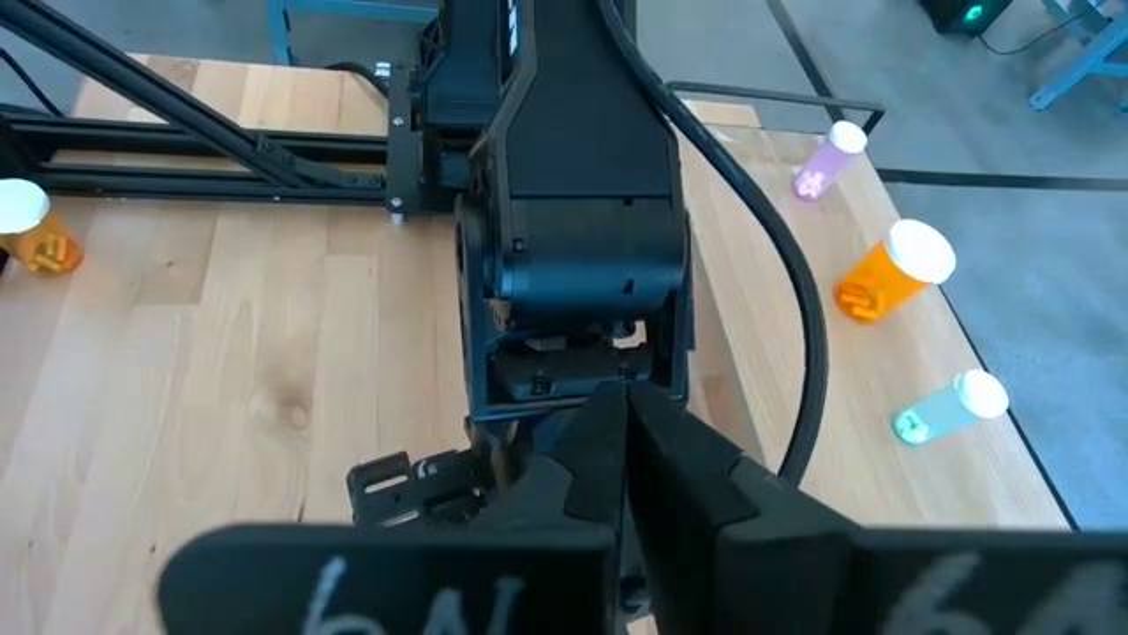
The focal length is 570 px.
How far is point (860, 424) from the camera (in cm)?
36.1
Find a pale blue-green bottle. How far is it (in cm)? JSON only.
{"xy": [970, 403], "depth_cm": 31.8}
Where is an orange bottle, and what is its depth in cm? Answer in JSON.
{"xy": [37, 239], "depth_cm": 42.0}
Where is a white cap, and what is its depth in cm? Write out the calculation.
Pixel: (919, 247)
Opposite edges: (889, 235), (953, 268)
Span in the image = √((953 − 889)² + (268 − 235)²) = 72 px
Real span ≈ 4.5 cm
Depth = focal length × real span / span in the image = 570 × 4.5 / 72 = 35.6 cm
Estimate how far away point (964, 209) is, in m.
2.132
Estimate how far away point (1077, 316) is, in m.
1.941
